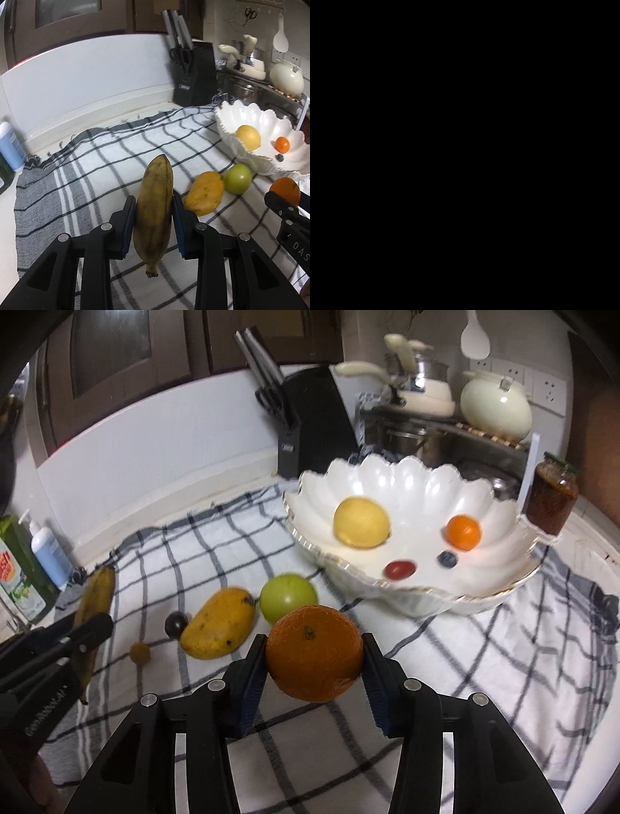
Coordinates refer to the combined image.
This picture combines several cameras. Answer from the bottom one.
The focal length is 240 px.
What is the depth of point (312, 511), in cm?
27.7
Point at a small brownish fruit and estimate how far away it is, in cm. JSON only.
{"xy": [139, 653], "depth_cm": 17.5}
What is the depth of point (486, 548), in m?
0.236
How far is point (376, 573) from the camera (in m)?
0.232
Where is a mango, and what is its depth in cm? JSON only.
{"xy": [219, 622], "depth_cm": 17.6}
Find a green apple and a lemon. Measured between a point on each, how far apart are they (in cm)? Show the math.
Green apple: at (288, 597), depth ~ 18.0 cm
Lemon: at (361, 522), depth ~ 23.4 cm
Gap across the image ~ 9.8 cm
Depth gap = 23.4 - 18.0 = 5.4 cm
Straight-line distance = sqrt(gap across the image**2 + depth gap**2) = sqrt(9.8**2 + 5.4**2) = 11.2 cm
